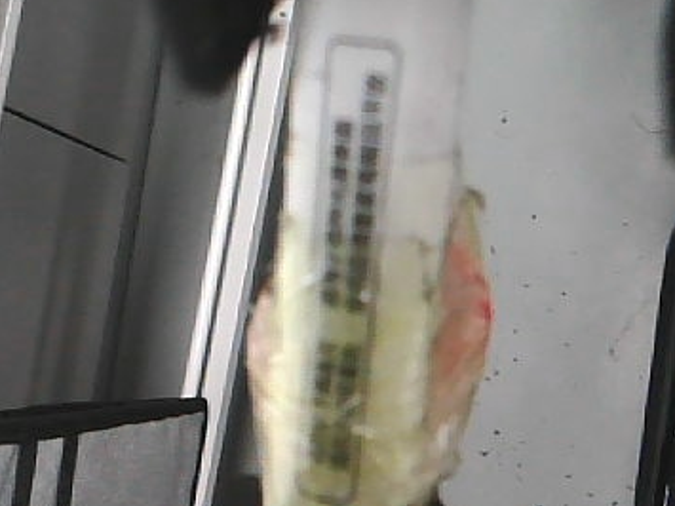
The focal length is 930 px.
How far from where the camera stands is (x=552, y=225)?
1003mm

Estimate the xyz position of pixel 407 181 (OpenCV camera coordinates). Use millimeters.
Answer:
(6, -6, 79)

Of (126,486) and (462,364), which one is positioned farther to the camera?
(126,486)

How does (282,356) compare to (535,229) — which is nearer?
(282,356)

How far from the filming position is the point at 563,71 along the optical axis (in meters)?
1.02

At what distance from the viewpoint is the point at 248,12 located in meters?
0.09

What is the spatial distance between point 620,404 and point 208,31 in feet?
3.12

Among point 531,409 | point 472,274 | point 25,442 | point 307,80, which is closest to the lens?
point 307,80

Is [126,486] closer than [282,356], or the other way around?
[282,356]

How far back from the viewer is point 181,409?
1.956ft

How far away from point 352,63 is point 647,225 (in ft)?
3.15

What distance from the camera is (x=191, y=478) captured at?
62.3 centimetres

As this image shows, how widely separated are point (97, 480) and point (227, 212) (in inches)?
8.51

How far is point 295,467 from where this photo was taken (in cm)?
9.0

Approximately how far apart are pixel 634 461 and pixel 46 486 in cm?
68.3

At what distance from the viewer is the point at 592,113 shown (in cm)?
100.9

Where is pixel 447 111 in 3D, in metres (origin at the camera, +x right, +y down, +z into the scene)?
(0.009, -0.012, 0.077)

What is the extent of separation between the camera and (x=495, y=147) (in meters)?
1.03

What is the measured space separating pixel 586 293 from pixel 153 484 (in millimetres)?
571

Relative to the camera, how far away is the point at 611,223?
98.9 centimetres

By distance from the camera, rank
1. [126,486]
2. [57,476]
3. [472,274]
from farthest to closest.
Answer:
[126,486]
[57,476]
[472,274]

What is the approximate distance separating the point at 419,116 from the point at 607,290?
946mm

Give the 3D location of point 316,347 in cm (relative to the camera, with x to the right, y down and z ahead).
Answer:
(-0.2, 0.9, 8.5)
